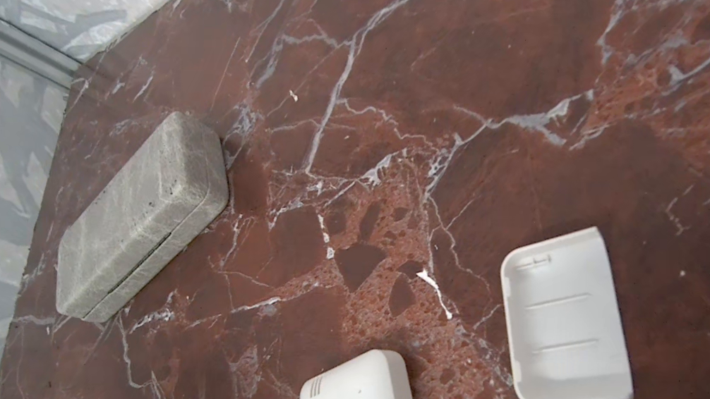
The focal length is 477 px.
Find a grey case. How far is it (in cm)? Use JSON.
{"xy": [142, 219], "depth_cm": 30.4}
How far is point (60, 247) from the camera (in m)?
0.37
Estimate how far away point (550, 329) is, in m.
0.17
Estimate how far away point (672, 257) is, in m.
0.16
